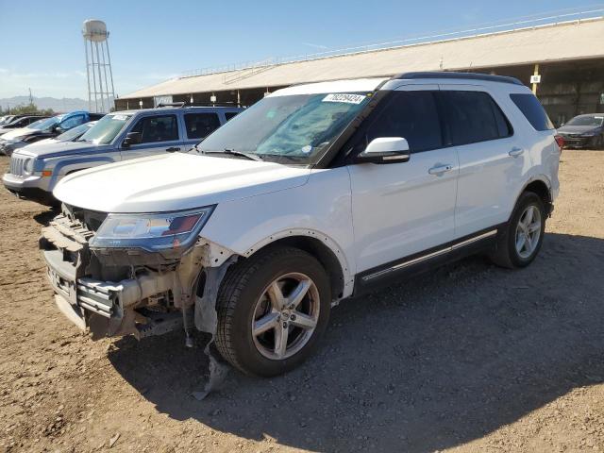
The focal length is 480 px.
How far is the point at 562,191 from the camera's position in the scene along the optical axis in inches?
386

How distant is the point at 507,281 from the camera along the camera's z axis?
4.85m

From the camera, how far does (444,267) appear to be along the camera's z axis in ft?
17.3

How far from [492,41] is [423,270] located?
3306 cm

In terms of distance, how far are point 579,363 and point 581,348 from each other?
0.25 meters

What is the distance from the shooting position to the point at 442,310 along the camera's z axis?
4227 mm

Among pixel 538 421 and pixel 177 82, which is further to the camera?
pixel 177 82

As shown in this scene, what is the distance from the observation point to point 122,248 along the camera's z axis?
2605mm

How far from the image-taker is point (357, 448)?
2561 millimetres

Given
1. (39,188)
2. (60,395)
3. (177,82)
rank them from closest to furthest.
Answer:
(60,395), (39,188), (177,82)

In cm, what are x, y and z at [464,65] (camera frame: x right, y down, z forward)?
(935, -924, 2741)

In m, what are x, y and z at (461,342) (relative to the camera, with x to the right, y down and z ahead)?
(1.23, 0.89, 3.66)

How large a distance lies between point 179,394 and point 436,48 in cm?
3585

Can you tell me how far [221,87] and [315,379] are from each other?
143ft

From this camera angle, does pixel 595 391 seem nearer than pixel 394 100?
Yes

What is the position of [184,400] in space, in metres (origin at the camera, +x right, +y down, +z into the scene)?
(-0.74, 1.10, 3.01)

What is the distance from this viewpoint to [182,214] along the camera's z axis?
8.80 feet

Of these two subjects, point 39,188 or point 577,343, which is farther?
point 39,188

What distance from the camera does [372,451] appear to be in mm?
2537

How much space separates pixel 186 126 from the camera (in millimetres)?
9102

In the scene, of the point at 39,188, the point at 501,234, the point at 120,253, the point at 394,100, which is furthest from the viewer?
the point at 39,188

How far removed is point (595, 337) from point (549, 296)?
2.61 ft

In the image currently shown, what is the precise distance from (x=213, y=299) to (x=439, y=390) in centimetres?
155
